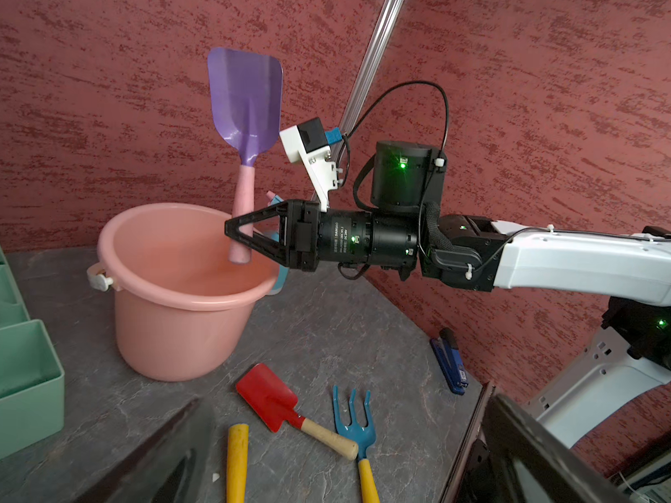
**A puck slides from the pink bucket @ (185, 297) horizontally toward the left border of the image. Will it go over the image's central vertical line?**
no

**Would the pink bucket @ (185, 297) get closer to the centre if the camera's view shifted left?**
yes

